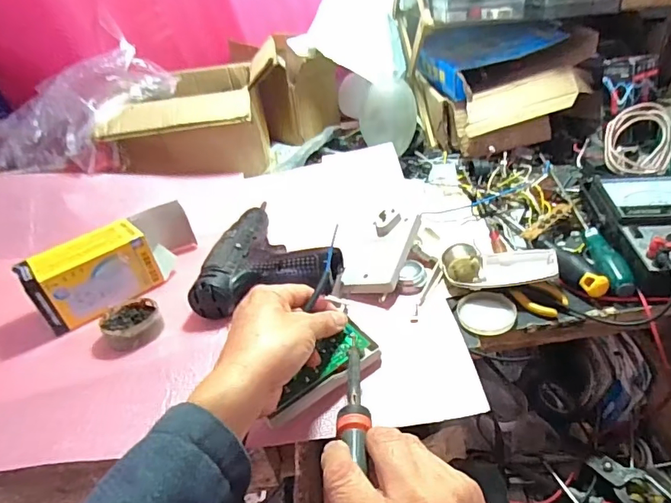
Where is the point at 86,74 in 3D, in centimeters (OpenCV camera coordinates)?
(-35.3, -25.4, 71.8)

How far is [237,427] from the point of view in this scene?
316 millimetres

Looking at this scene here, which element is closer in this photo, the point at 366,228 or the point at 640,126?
the point at 366,228

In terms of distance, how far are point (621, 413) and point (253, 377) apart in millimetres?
425

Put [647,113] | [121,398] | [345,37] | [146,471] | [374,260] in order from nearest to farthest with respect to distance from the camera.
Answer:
[146,471], [121,398], [374,260], [647,113], [345,37]

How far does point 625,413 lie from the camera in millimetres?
499

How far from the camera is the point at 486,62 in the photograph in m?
0.659

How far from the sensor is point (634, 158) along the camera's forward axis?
2.056 feet

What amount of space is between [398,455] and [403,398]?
13.7 centimetres

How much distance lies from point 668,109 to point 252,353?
1.990 ft

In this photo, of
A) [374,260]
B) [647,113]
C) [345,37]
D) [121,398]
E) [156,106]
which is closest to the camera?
[121,398]

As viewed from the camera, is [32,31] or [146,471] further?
[32,31]

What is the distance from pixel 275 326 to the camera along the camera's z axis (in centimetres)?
35.6

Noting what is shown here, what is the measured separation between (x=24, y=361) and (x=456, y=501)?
451mm

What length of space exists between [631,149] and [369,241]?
0.405 m

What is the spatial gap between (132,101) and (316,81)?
0.269m

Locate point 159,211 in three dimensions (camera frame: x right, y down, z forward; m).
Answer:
(-0.211, -0.048, 0.597)

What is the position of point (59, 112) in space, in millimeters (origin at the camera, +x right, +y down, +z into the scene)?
(-377, -192, 694)

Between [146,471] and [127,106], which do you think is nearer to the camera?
[146,471]

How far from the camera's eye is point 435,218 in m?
0.609

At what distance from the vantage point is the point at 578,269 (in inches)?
17.75

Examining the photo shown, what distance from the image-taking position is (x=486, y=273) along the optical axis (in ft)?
1.599

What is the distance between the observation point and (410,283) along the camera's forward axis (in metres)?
0.500
